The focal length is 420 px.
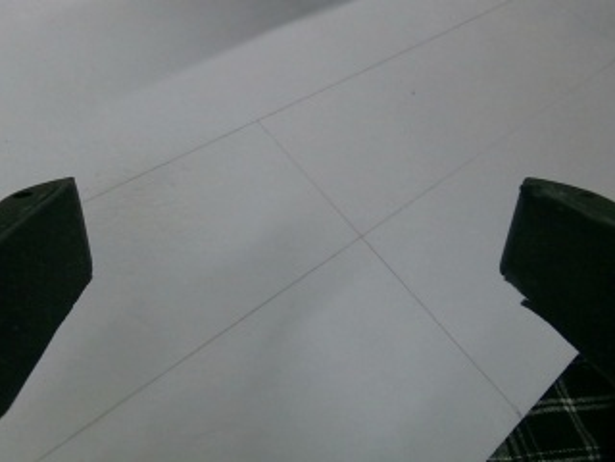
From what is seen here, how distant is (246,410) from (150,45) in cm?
22.6

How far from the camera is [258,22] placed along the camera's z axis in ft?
0.953

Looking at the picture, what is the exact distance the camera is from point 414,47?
12.19 inches

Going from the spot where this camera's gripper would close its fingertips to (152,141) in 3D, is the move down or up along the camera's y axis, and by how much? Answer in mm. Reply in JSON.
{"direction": "up", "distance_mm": 45}

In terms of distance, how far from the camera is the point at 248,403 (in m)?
0.172

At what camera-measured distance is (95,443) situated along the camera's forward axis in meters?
0.152

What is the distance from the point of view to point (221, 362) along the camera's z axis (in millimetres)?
177

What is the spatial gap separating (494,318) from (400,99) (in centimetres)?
14.8

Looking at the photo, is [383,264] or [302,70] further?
[302,70]

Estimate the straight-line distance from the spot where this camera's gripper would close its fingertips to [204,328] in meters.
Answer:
0.097

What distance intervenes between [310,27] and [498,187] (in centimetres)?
16.8

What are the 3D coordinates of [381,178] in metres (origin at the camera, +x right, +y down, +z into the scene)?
(0.042, -0.030, 0.245)

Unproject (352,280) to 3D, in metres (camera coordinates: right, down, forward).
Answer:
(0.022, 0.024, 0.209)

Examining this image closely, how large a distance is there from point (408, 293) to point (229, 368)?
95 millimetres

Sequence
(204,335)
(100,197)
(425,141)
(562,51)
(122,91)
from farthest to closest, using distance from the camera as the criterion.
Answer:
(562,51), (425,141), (122,91), (100,197), (204,335)

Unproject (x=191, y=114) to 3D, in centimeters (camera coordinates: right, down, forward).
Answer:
(-6.8, -6.8, 23.9)

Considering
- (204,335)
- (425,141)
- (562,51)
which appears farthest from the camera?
(562,51)

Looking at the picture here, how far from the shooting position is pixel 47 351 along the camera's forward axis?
162 millimetres

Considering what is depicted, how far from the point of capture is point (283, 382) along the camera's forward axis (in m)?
0.179

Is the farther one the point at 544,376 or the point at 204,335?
the point at 544,376

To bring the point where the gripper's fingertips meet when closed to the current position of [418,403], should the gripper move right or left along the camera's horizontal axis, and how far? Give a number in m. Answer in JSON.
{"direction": "right", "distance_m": 0.053}

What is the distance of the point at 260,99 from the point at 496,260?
0.538ft

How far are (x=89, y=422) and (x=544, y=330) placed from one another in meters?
0.215

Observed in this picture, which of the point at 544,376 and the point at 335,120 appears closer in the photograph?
the point at 544,376

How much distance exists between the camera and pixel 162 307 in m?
0.183

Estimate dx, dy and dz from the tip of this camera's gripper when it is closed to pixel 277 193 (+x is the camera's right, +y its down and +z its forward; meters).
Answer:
(-0.011, -0.016, 0.117)

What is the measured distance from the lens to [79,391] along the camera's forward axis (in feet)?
0.522
